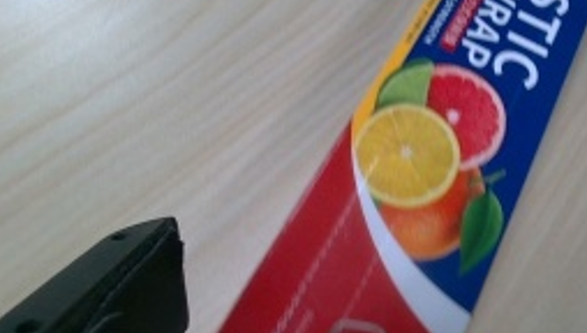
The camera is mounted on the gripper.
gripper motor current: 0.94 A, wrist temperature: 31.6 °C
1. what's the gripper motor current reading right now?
the gripper motor current is 0.94 A.
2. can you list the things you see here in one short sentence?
there's a plastic wrap box with fruit printed on it, a light wood-grain surface and a black gripper part.
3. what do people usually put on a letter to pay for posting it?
a postage stamp
4. Where along the depth axis is the box at 389,274, counting from the camera?
Along the camera's viewing axis, the box at 389,274 is 120 mm out.
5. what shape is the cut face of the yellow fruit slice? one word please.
round
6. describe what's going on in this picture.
a long red and blue box, which looks like plastic wrap packaging, lies at an angle on a pale wood-grain surface. it has citrus fruit printed on it, and a black piece that looks like part of the gripper pokes in at the lower left.
